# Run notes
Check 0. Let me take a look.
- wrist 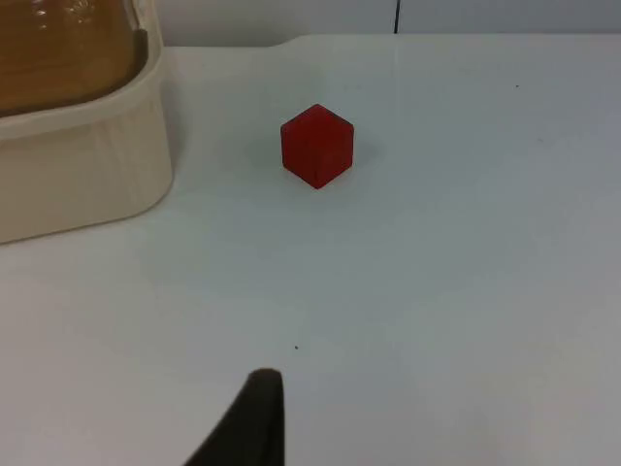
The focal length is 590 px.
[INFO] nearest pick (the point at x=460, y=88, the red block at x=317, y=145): red block at x=317, y=145
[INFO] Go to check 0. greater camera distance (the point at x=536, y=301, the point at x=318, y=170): point at x=318, y=170
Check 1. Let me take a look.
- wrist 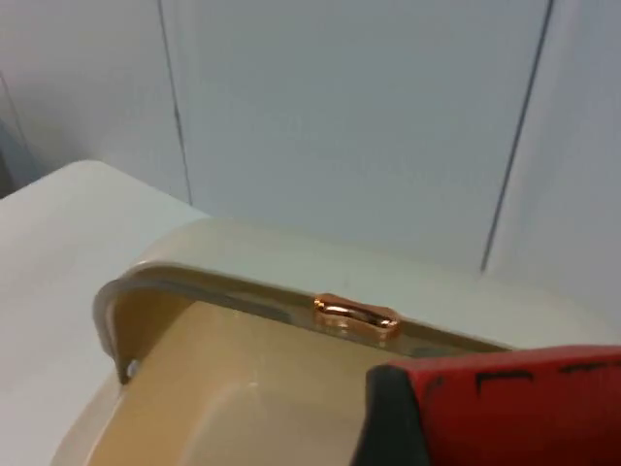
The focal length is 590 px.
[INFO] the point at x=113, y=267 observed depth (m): 0.72
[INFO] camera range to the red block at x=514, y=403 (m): 0.10
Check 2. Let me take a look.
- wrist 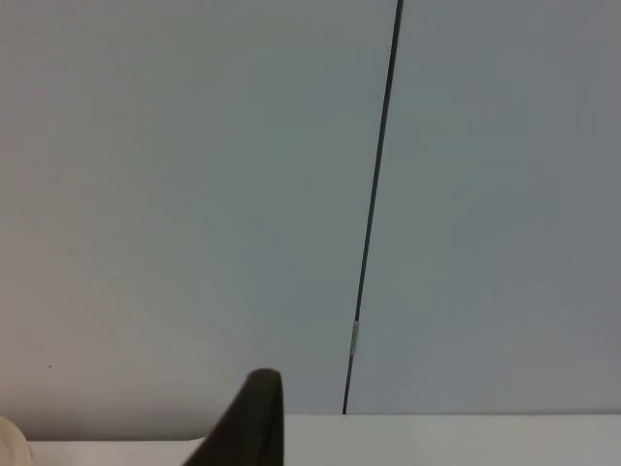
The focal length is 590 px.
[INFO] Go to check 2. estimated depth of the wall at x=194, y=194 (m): 0.44
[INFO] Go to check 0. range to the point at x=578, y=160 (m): 0.57
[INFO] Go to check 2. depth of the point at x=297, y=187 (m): 0.44
